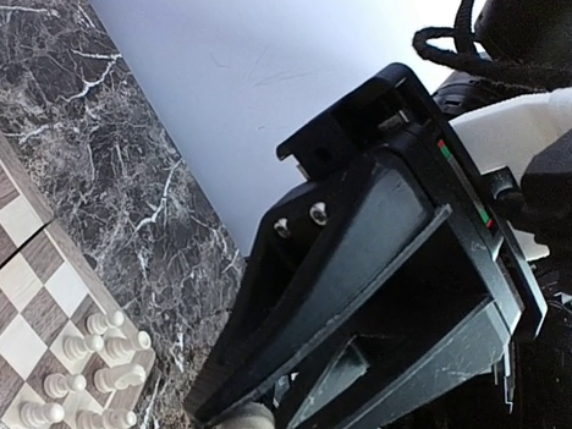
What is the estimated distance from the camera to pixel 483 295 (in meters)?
0.11

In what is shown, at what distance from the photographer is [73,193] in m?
0.34

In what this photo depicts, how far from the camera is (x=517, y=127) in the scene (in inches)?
3.94

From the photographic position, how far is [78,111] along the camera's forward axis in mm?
388

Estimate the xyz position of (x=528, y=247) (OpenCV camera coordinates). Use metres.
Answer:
(0.079, 0.009, 0.121)

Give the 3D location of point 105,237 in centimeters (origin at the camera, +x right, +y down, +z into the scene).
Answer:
(-16.5, 2.0, 36.1)

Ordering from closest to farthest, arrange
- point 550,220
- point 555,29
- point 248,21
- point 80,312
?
point 550,220
point 555,29
point 80,312
point 248,21

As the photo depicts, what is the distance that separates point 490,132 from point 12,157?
0.945ft

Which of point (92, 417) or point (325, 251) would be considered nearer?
point (325, 251)

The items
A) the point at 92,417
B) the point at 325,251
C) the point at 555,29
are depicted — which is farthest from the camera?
the point at 92,417

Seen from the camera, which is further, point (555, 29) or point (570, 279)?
point (555, 29)

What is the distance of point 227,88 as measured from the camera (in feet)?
1.99

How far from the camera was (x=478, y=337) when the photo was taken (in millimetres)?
107

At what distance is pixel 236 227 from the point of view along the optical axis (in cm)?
70.3

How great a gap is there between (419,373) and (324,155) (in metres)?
0.07

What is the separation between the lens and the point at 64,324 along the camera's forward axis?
9.61 inches

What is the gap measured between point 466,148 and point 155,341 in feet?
1.11

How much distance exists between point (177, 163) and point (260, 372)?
51.1cm

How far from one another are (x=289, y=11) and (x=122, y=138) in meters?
0.30

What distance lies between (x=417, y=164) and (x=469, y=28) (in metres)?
0.09

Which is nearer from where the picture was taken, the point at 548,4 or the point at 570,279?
the point at 570,279

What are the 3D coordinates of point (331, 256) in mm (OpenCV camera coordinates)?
(11, 9, 96)

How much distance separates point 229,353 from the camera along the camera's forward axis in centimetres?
10.7
